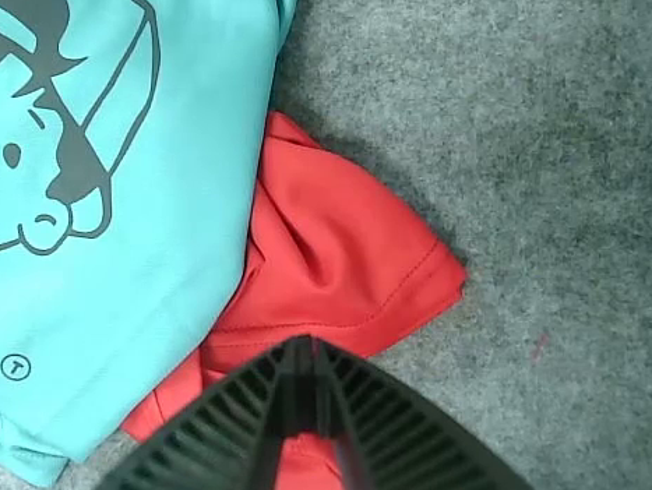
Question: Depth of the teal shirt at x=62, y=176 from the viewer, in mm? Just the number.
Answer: 248

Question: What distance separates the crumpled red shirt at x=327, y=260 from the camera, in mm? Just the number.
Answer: 234

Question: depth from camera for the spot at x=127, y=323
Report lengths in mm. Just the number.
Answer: 241

